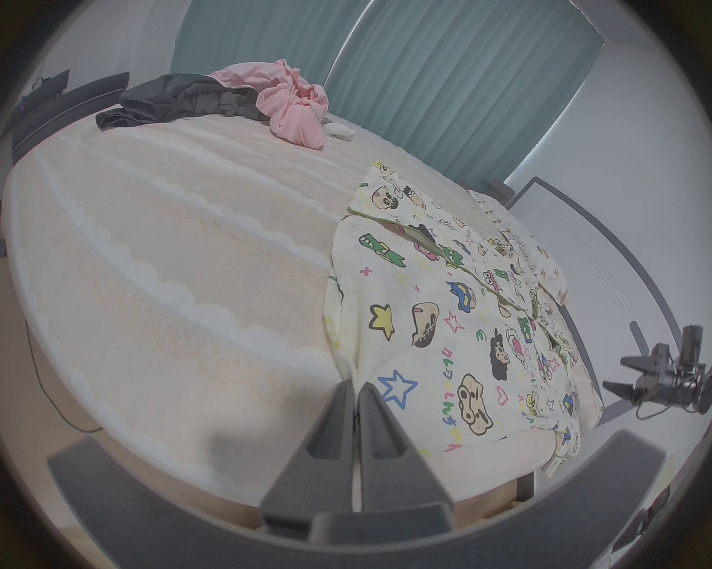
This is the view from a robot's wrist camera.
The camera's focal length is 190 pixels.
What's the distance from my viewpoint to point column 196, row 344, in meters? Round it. 0.08 meters
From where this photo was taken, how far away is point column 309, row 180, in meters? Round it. 0.23 meters
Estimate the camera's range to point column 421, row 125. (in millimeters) 1139 millimeters
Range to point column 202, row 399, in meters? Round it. 0.06 meters
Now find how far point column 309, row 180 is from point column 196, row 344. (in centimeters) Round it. 22 centimeters
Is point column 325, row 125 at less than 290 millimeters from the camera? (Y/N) N
